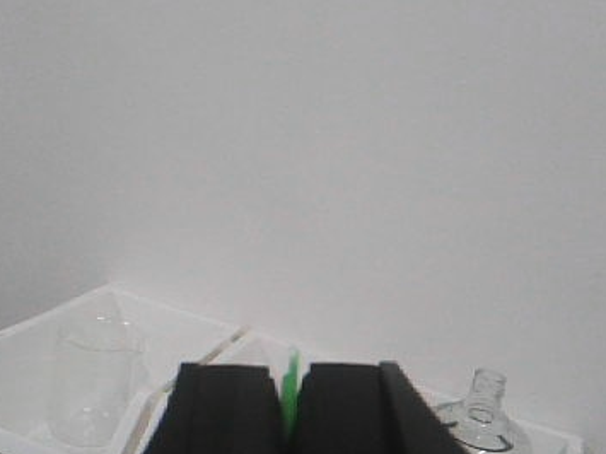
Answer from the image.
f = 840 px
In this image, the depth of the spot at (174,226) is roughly 823 mm.
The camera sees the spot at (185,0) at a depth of 782 mm.
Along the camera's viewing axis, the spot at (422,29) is 719 mm out.
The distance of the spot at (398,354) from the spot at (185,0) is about 383 mm.
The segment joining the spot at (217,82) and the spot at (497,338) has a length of 343 mm.
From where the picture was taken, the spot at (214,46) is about 781 mm away.
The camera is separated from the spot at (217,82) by 785 mm.
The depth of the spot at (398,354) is 775 mm.
